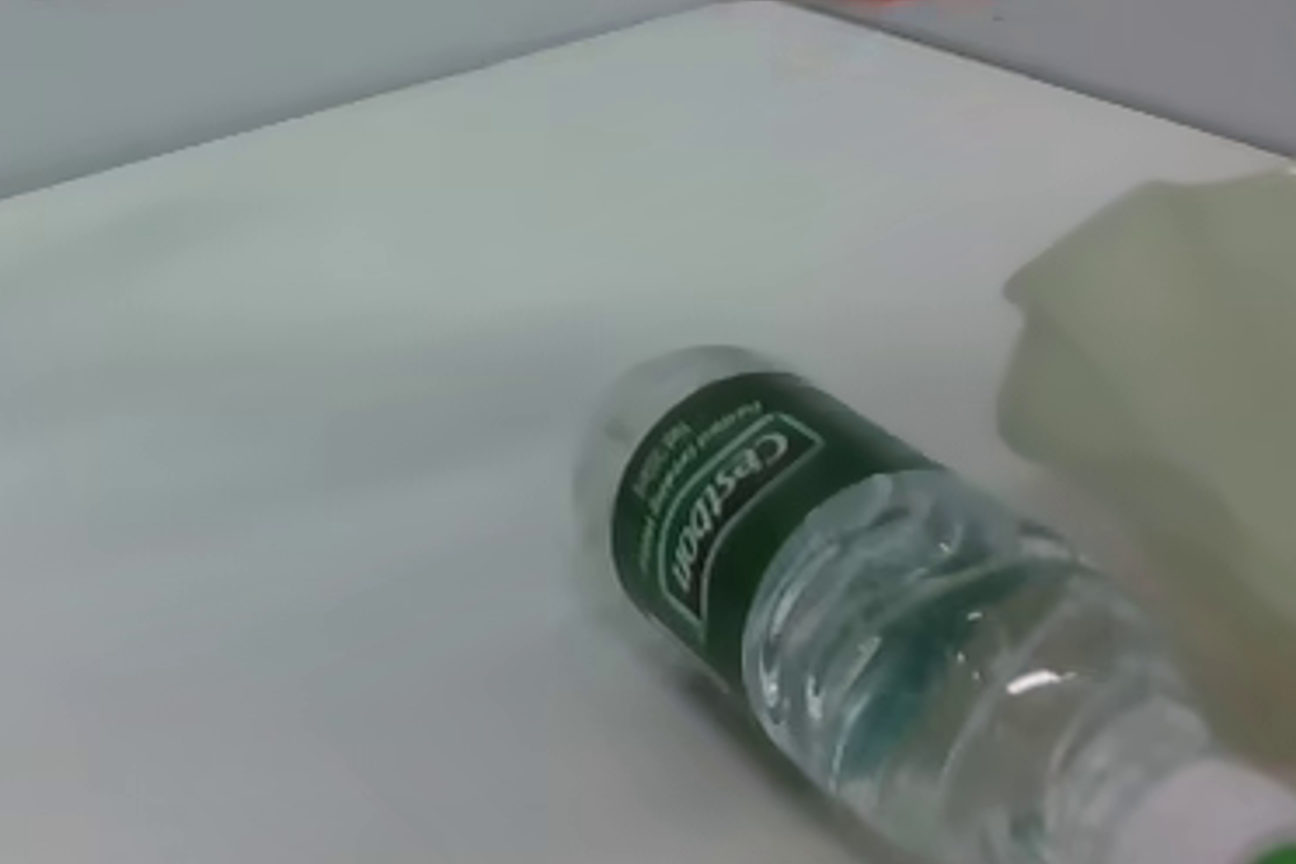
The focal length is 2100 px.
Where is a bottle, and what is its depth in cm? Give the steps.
Location: (924, 646)
Edges: (848, 813), (1073, 556)
Apparent size = √((1073 − 848)² + (813 − 556)²) = 342 px
Real size ≈ 5.8 cm
Depth = focal length × real size / apparent size = 2100 × 5.8 / 342 = 35.6 cm
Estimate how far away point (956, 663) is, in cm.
34.5
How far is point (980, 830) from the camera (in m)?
0.335
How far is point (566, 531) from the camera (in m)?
0.501
